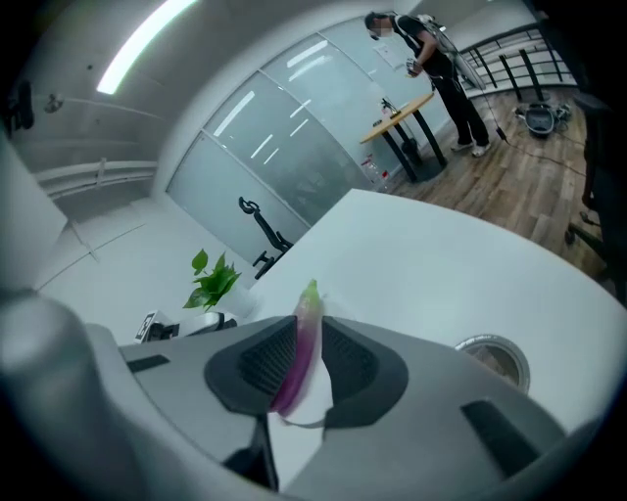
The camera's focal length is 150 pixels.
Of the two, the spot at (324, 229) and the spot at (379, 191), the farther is the spot at (379, 191).
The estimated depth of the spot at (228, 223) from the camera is 7ft.
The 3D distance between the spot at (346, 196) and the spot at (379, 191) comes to 6ft.
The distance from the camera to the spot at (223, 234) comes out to 7ft.
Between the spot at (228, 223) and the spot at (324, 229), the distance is 7ft.
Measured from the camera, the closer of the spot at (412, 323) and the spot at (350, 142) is the spot at (412, 323).
